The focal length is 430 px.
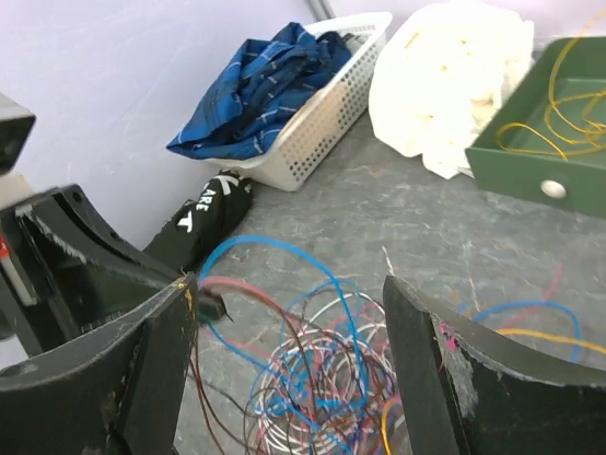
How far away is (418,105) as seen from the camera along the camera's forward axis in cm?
55.5

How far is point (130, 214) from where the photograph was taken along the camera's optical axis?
75.2 cm

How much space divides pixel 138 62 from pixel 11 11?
6.99 inches

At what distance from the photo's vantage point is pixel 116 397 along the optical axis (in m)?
0.081

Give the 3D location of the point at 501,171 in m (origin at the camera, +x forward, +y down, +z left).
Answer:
(0.450, -0.059, -0.208)

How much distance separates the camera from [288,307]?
53.6cm

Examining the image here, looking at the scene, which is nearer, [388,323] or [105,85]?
[388,323]

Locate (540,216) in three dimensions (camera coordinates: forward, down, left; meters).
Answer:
(0.442, -0.012, -0.245)

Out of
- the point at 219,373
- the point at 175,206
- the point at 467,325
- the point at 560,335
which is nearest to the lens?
the point at 467,325

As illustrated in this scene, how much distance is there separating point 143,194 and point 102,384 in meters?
0.731

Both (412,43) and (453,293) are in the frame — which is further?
(412,43)

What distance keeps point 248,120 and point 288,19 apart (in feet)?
1.208

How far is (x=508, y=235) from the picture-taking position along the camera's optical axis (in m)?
0.447

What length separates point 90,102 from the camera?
665 mm

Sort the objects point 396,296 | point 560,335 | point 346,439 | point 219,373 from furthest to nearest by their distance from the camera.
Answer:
point 219,373 > point 346,439 > point 560,335 > point 396,296

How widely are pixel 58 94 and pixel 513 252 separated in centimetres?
65.6

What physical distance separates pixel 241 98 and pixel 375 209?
0.235m

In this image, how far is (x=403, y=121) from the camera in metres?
0.572

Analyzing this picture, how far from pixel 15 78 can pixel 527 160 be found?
0.669 meters

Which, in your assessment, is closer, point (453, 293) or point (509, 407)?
point (509, 407)

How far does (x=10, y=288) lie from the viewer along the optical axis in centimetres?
21.9

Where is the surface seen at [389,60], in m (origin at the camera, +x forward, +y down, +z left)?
(0.631, -0.246, -0.128)

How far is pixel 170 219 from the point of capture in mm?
800
